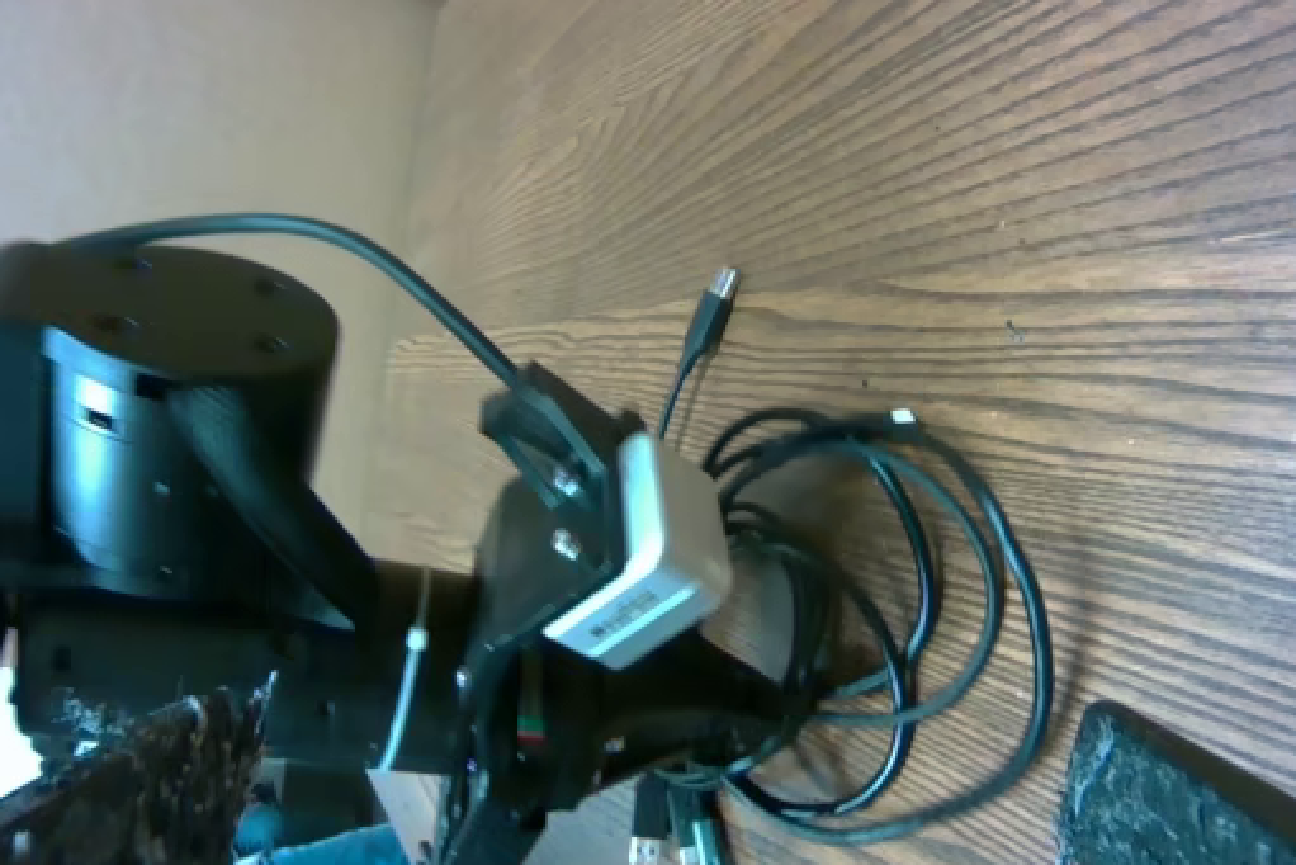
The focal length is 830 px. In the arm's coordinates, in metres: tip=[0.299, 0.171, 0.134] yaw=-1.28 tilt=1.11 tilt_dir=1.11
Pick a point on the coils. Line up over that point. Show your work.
Coils: at (997, 594)
Where the gripper would land: (1242, 692)
Offset right in the picture: about -0.058 m
Offset up in the picture: about 0.023 m
Picture right, in the arm's axes = (cos(yaw), sin(yaw)) = (cos(-1.28), sin(-1.28)) = (0.287, -0.958)
Picture up, in the arm's axes = (-sin(yaw), cos(yaw)) = (0.958, 0.287)
Move = offset right * picture right + offset up * picture up = -0.058 * (0.287, -0.958) + 0.023 * (0.958, 0.287) = (0.005, 0.062) m
Goal = tip + move = (0.299, 0.171) + (0.005, 0.062) = (0.304, 0.233) m
Length of the move = sqrt(0.005^2 + 0.062^2) = 0.062 m
Already lined up (within 0.02 m)? 0.062 >= 0.02, so no
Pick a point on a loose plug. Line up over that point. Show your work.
Loose plug: at (716, 287)
Where the gripper would land: (1242, 692)
Offset right in the picture: about -0.183 m
Offset up in the picture: about 0.157 m
Picture right, in the arm's axes = (cos(yaw), sin(yaw)) = (cos(-1.28), sin(-1.28)) = (0.287, -0.958)
Picture up, in the arm's axes = (-sin(yaw), cos(yaw)) = (0.958, 0.287)
Move = offset right * picture right + offset up * picture up = -0.183 * (0.287, -0.958) + 0.157 * (0.958, 0.287) = (0.098, 0.220) m
Goal = tip + move = (0.299, 0.171) + (0.098, 0.220) = (0.397, 0.391) m
Length of the move = sqrt(0.098^2 + 0.220^2) = 0.241 m
Already lined up (within 0.02 m)? 0.241 >= 0.02, so no
